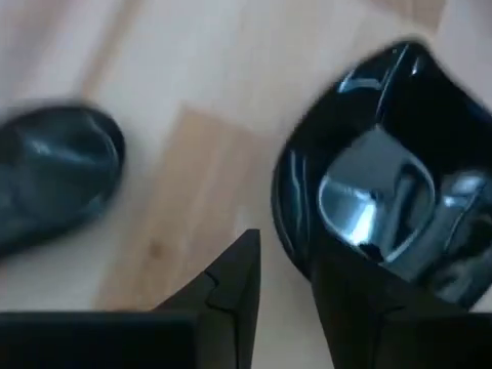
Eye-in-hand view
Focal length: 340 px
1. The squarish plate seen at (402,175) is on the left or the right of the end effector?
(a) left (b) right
b
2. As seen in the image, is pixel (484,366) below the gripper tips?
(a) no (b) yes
b
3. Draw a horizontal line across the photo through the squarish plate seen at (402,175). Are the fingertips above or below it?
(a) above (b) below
b
